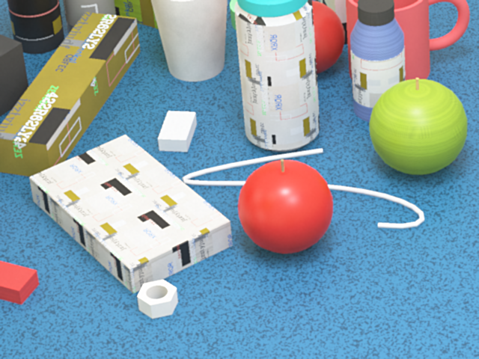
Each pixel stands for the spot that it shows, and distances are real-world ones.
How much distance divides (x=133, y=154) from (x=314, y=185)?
180mm

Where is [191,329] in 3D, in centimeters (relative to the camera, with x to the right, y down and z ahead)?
(-3.5, 11.0, 143.2)

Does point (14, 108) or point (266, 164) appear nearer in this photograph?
point (266, 164)

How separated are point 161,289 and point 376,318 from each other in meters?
0.16

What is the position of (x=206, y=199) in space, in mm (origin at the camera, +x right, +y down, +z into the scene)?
(-27, 16, 1560)

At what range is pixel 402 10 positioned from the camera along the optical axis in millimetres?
1616

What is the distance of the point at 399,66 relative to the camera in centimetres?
160.4

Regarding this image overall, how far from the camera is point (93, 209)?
1.52 m

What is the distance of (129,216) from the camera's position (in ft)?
4.94

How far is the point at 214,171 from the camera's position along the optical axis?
5.209 feet

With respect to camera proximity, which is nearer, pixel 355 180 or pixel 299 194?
pixel 299 194

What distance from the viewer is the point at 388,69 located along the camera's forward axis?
159.8 centimetres

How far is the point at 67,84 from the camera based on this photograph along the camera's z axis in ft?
5.39

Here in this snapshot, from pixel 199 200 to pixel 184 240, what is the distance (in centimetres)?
5.0

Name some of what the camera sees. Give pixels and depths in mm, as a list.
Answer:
- block (177, 132): 1615 mm

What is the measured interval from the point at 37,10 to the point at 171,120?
0.19 m

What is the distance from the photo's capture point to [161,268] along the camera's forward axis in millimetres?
1474
